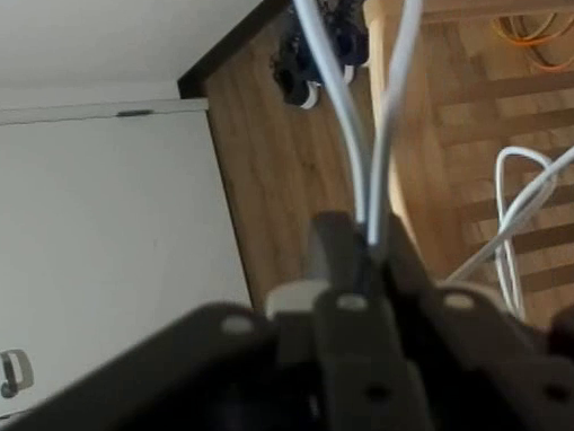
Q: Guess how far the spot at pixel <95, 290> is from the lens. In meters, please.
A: 2.62 m.
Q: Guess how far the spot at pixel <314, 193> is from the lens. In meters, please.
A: 2.56 m.
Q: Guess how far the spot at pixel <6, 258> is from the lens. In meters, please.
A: 2.49 m.
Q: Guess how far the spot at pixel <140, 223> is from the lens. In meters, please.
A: 2.77 m.
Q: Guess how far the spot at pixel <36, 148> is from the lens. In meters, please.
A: 2.65 m.
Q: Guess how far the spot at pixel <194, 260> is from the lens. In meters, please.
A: 2.84 m.
